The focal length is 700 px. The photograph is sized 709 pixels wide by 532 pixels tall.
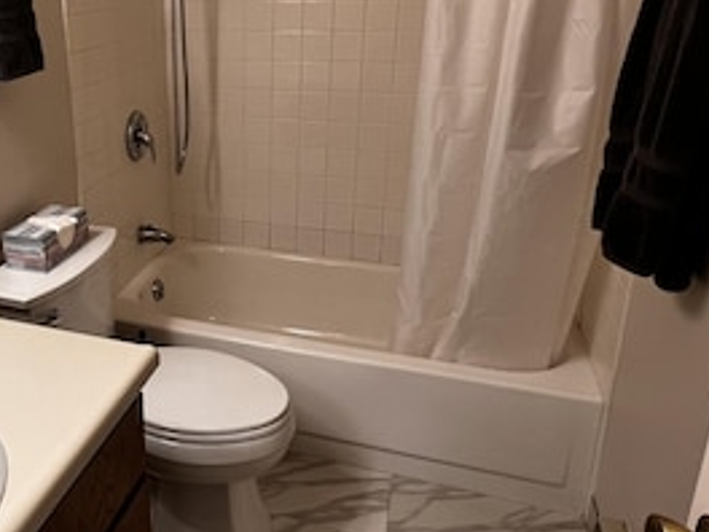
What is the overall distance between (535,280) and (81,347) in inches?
49.0

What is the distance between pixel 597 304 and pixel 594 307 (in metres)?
0.02

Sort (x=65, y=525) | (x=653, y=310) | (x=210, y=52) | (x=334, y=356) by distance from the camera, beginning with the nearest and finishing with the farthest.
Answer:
(x=65, y=525) → (x=653, y=310) → (x=334, y=356) → (x=210, y=52)

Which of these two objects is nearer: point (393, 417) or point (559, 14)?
point (559, 14)

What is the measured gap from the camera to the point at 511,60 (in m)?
1.76

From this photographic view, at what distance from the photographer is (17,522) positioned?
2.65ft

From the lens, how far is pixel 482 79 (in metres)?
1.84

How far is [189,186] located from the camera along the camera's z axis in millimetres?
2689

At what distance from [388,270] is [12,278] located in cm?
150

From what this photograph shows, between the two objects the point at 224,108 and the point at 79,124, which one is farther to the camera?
the point at 224,108

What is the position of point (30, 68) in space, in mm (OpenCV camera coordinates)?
(-697, -429, 1365)

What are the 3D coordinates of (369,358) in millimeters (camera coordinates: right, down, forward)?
(14, 247, 2071)

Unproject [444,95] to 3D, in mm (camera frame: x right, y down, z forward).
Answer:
(206, -440, 1858)

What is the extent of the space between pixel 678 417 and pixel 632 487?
1.04 feet

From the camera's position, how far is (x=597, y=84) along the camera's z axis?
1771 millimetres

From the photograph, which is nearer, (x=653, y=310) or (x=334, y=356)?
(x=653, y=310)

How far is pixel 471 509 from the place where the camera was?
83.5 inches

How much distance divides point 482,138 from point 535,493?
3.16 ft

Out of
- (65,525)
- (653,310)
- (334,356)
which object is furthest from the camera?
(334,356)

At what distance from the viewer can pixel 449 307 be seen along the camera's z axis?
2108 mm

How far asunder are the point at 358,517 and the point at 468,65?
1.22 metres

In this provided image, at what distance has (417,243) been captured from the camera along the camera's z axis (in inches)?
80.4

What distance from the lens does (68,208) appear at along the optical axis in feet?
5.67
